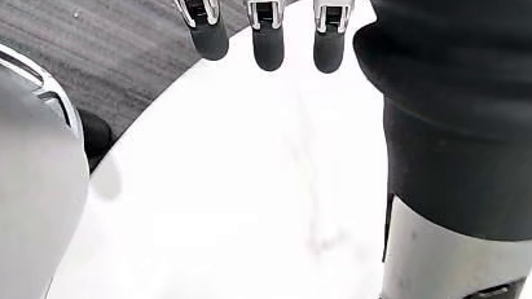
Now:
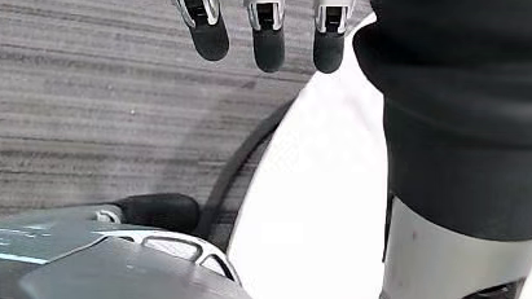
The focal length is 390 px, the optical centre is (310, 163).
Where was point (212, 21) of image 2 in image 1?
on the gripper
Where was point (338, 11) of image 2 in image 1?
on the gripper
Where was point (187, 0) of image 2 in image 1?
on the gripper
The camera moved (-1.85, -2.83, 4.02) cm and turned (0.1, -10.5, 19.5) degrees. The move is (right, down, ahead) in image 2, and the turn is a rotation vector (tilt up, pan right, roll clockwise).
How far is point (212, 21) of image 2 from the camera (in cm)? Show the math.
Match in image 1: it moves with the camera, so can't triangulate
Estimated depth ≈ 17.2 cm
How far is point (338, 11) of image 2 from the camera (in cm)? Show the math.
Match in image 1: it moves with the camera, so can't triangulate
Estimated depth ≈ 17.0 cm
